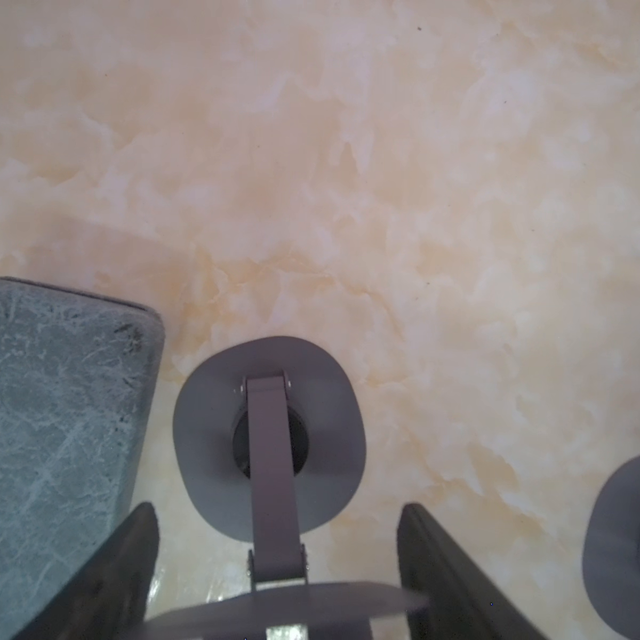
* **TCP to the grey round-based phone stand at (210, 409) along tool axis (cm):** 6.1
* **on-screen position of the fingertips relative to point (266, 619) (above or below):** above
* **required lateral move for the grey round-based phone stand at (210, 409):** left
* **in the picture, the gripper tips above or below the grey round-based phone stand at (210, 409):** below
